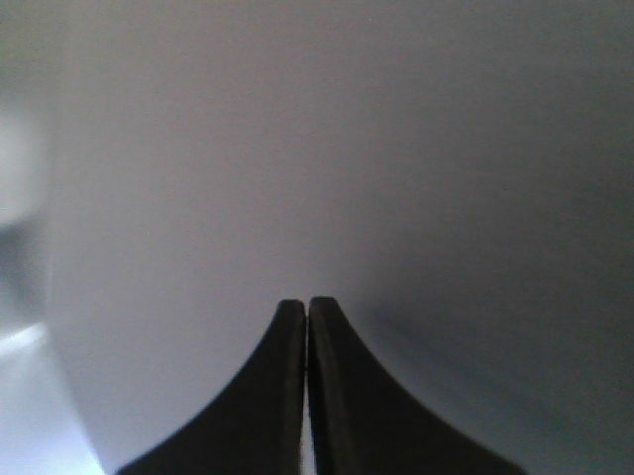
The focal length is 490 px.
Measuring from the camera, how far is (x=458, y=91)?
0.321 ft

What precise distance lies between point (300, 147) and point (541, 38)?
0.229ft

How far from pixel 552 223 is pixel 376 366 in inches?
1.63

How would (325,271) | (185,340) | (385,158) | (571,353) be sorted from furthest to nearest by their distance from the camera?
(185,340)
(325,271)
(385,158)
(571,353)

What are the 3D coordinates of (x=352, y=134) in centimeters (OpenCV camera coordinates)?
(1.2, -2.1, 12.2)

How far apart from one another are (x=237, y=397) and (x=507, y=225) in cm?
6.0

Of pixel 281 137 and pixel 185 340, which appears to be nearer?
pixel 281 137

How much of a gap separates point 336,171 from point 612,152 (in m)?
0.064

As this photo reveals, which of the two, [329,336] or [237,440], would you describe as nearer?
[237,440]

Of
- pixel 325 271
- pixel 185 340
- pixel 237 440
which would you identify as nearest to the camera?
pixel 237 440

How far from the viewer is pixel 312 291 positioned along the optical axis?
14.6 centimetres

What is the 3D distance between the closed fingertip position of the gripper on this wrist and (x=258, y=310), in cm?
5.9

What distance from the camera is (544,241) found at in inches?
3.58

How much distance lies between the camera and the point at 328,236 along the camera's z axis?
0.447ft

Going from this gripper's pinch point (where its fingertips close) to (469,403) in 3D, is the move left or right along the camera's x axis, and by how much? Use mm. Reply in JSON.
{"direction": "right", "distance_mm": 38}

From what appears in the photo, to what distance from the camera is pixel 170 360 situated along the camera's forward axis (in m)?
0.279

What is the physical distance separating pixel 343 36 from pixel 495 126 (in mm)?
46

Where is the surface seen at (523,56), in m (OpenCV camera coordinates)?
(0.039, -0.029, 0.087)

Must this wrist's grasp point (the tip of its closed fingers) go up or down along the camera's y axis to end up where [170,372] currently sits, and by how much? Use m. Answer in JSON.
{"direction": "down", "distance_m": 0.061}

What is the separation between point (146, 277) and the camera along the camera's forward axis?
0.896 ft

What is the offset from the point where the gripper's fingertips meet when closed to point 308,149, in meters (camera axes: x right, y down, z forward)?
(0.001, -0.049, 0.016)

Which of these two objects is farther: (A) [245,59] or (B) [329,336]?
(A) [245,59]

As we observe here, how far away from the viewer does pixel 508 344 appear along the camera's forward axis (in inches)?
3.96

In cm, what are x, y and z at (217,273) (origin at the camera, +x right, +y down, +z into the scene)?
(-3.5, 2.3, 19.7)

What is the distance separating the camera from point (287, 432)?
0.217 ft

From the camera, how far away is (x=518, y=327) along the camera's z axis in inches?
3.86

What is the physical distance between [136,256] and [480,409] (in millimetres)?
215
